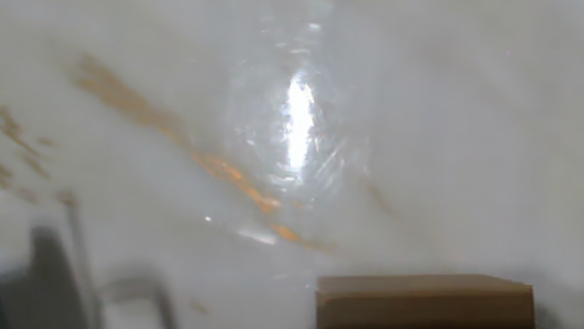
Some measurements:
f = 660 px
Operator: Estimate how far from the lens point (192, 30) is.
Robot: It's roughly 27.9 centimeters from the lens.
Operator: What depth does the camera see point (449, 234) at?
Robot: Around 26.9 centimeters.
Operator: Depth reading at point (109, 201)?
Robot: It's roughly 27.4 centimeters from the lens.
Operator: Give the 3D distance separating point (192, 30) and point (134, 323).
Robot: roughly 12.3 centimeters
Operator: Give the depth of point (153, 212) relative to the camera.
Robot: Its depth is about 27.3 centimeters.
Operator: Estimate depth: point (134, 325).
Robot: It's about 27.0 centimeters away.
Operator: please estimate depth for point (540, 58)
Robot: I'd estimate 27.4 centimeters.
